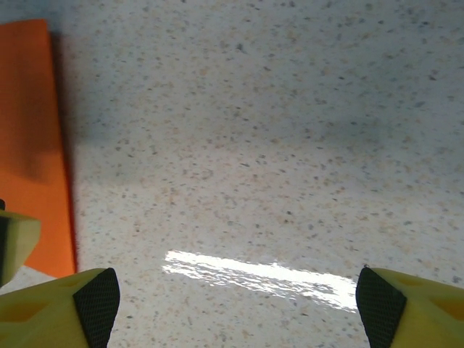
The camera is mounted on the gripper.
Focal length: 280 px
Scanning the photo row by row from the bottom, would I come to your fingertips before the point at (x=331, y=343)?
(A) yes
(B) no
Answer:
(B)
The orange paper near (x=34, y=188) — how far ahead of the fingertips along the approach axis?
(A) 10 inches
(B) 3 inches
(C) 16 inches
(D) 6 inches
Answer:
(D)
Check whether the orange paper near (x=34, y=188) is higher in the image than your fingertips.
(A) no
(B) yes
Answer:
(B)
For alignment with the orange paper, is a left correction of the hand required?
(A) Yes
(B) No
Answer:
(A)
